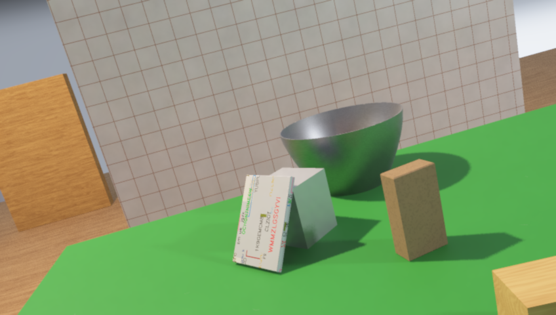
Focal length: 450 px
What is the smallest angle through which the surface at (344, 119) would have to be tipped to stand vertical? About 15°
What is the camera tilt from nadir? About 75°
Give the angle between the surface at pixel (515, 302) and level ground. About 90°
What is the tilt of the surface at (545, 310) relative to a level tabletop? About 90°
